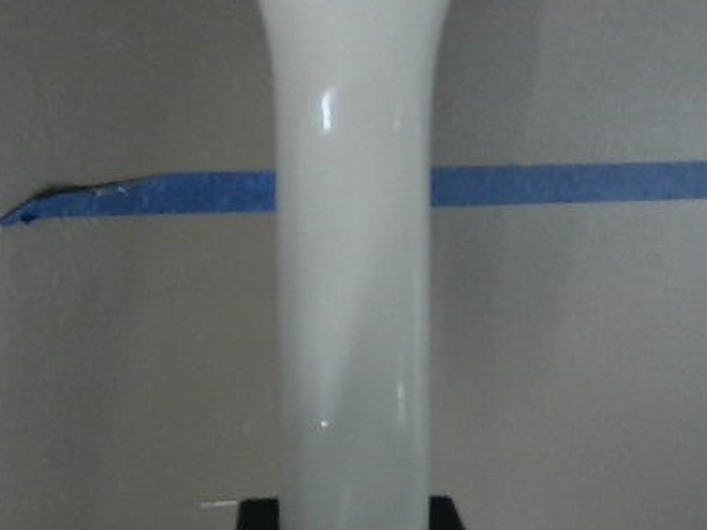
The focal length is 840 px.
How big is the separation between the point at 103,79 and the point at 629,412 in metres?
0.17

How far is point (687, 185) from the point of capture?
0.705 ft

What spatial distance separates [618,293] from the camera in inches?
8.87

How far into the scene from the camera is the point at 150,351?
20.3 centimetres

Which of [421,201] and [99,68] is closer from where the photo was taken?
[421,201]

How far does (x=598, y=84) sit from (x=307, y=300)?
0.10 meters

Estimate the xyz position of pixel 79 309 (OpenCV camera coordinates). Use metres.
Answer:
(-0.064, 0.010, 0.193)

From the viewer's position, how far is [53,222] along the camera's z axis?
182 mm

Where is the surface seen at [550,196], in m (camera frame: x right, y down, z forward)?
(0.047, -0.017, 0.207)

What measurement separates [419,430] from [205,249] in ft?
0.24

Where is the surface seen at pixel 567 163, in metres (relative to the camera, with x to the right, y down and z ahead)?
(0.051, -0.024, 0.204)

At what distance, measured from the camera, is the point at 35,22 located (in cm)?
16.3

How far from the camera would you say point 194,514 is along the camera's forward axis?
229 mm

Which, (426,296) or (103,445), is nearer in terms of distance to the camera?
(426,296)

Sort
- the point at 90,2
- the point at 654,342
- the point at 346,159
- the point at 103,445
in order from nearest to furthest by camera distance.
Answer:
the point at 346,159 < the point at 90,2 < the point at 103,445 < the point at 654,342

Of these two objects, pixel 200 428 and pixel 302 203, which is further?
pixel 200 428

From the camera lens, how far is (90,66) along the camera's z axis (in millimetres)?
169

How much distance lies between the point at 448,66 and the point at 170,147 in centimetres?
6.3

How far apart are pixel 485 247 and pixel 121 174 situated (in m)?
0.09

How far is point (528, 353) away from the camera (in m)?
0.23

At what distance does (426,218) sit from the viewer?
14.3 centimetres

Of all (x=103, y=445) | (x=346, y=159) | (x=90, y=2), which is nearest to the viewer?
(x=346, y=159)

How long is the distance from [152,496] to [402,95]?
0.14m
